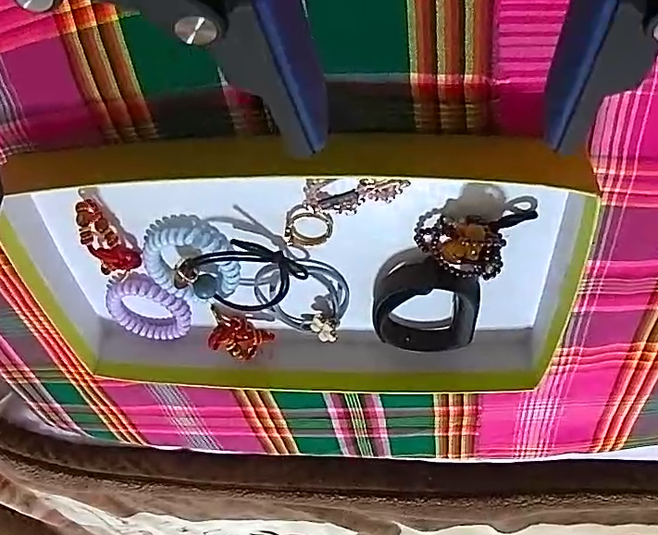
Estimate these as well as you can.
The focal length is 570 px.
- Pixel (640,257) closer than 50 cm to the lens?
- Yep.
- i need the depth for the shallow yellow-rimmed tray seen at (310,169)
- Approx. 21.0 cm.
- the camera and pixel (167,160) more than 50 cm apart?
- Nope.
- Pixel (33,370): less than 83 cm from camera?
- Yep.
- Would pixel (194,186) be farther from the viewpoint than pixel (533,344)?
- Nope.
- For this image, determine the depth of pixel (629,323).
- Approx. 29.8 cm.
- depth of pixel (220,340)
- Approx. 31.7 cm.
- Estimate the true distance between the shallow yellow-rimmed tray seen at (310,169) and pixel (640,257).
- Approx. 17.4 cm.
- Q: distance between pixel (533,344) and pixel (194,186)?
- Approx. 20.1 cm.
